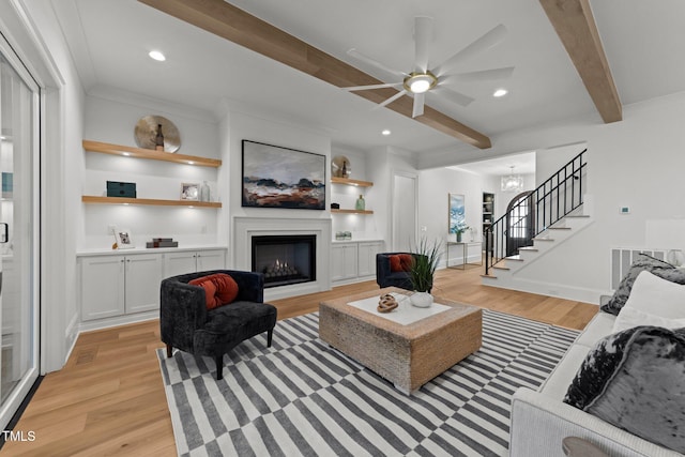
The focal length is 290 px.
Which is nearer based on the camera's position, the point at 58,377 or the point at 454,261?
the point at 58,377

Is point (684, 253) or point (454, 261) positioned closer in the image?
point (684, 253)

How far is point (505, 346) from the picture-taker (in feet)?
8.83

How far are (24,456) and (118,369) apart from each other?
86 cm

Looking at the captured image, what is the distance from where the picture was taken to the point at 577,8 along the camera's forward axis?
1.85m

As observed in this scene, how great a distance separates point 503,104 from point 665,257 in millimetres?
2463

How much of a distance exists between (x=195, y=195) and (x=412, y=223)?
4578 mm

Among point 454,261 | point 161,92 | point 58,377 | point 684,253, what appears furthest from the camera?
point 454,261

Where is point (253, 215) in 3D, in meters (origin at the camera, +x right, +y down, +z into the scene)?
(-1.29, -0.19, 4.16)

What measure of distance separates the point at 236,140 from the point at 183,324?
2.63 m

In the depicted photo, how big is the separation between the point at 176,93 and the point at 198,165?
3.18ft

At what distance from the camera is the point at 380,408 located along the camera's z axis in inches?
71.1

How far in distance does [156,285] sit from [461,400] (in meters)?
3.40

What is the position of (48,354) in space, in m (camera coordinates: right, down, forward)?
(-2.28, 0.98, 2.23)

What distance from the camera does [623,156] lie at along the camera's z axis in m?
3.92

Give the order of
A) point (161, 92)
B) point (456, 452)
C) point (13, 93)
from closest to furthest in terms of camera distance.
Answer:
point (456, 452)
point (13, 93)
point (161, 92)

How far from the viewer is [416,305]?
2.52 metres

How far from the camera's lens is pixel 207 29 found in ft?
7.05

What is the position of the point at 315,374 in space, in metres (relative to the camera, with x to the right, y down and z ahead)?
(-0.21, 1.12, 2.22)

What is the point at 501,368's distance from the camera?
2285mm

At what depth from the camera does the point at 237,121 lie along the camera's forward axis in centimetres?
396

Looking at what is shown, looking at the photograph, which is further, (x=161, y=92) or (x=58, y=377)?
(x=161, y=92)

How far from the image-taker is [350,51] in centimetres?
212
